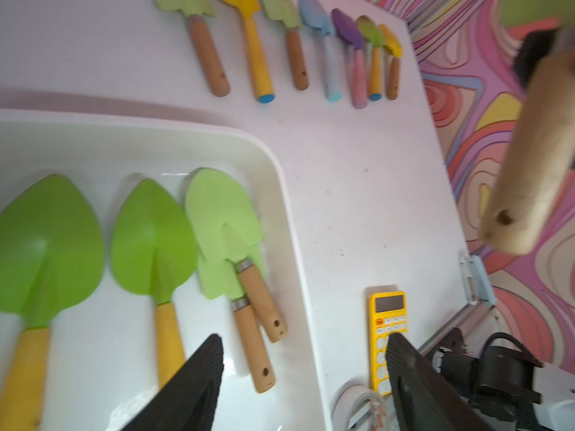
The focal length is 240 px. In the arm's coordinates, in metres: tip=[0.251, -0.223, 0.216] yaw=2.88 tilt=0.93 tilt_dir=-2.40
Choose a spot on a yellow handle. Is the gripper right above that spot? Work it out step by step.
Yellow handle: pixel (168, 338)
Going straight down, the gripper lands at: (194, 310)
Gap right in the picture ~ -0.024 m
Gap up in the picture ~ -0.019 m
Picture right, in the arm's axes = (cos(yaw), sin(yaw)) = (cos(2.88), sin(2.88)) = (-0.966, 0.259)
Picture up, in the arm's axes = (-sin(yaw), cos(yaw)) = (-0.259, -0.966)
Move = gap right * picture right + gap up * picture up = -0.024 * (-0.966, 0.259) + (-0.019) * (-0.259, -0.966) = (0.028, 0.012) m
Target = tip + move = (0.251, -0.223) + (0.028, 0.012) = (0.279, -0.211) m
Length of the move = sqrt(0.028**2 + 0.012**2) = 0.030 m
Lined up (within 0.02 m)? 0.030 >= 0.02, so no
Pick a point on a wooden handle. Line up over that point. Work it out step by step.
Wooden handle: pixel (560, 106)
Going straight down, the gripper lands at: (194, 310)
Gap right in the picture ~ 0.075 m
Gap up in the picture ~ 0.088 m
Picture right, in the arm's axes = (cos(yaw), sin(yaw)) = (cos(2.88), sin(2.88)) = (-0.966, 0.259)
Picture up, in the arm's axes = (-sin(yaw), cos(yaw)) = (-0.259, -0.966)
Move = gap right * picture right + gap up * picture up = 0.075 * (-0.966, 0.259) + 0.088 * (-0.259, -0.966) = (-0.095, -0.066) m
Target = tip + move = (0.251, -0.223) + (-0.095, -0.066) = (0.156, -0.289) m
Length of the move = sqrt((-0.095)**2 + (-0.066)**2) = 0.116 m
Lined up before moving (within 0.02 m)? 0.116 >= 0.02, so no
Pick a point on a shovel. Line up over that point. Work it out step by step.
Shovel: pixel (38, 264)
Going straight down, the gripper lands at: (194, 310)
Gap right in the picture ~ -0.118 m
Gap up in the picture ~ 0.038 m
Picture right, in the arm's axes = (cos(yaw), sin(yaw)) = (cos(2.88), sin(2.88)) = (-0.966, 0.259)
Picture up, in the arm's axes = (-sin(yaw), cos(yaw)) = (-0.259, -0.966)
Move = gap right * picture right + gap up * picture up = -0.118 * (-0.966, 0.259) + 0.038 * (-0.259, -0.966) = (0.104, -0.067) m
Target = tip + move = (0.251, -0.223) + (0.104, -0.067) = (0.355, -0.290) m
Length of the move = sqrt(0.104**2 + (-0.067)**2) = 0.124 m
Lined up before moving (within 0.02 m)? 0.124 >= 0.02, so no
